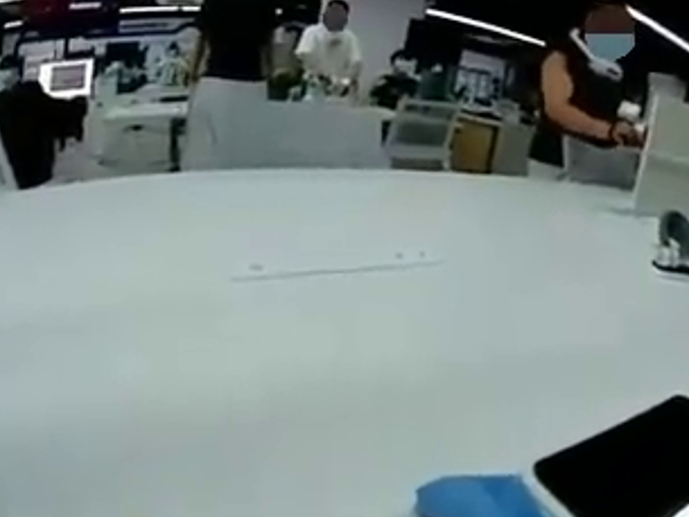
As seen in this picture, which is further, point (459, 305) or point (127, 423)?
point (459, 305)

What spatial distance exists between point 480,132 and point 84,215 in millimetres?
4290

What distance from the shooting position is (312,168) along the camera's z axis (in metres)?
1.343

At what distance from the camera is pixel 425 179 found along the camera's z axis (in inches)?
49.55

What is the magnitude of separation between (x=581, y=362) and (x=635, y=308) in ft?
0.736

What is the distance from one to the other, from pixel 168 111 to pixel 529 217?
214.4 centimetres

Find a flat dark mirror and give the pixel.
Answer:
(663, 475)

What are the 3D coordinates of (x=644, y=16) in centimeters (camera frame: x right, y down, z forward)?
(338.3, -311.3, 440.6)

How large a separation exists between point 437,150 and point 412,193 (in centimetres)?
263.7

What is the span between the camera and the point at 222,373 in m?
0.399

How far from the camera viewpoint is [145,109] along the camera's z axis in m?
2.484

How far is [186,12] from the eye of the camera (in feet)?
14.249

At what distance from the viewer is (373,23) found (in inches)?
203.90

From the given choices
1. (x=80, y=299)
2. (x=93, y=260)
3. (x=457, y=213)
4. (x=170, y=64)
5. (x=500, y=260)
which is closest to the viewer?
(x=80, y=299)

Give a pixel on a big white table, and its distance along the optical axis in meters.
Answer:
(242, 369), 0.406 meters

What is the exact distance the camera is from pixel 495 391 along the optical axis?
38.9 centimetres

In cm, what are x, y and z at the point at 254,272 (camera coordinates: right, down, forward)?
(-11.5, 1.5, 60.2)

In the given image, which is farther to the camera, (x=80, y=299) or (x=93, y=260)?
(x=93, y=260)

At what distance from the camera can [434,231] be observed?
2.669ft
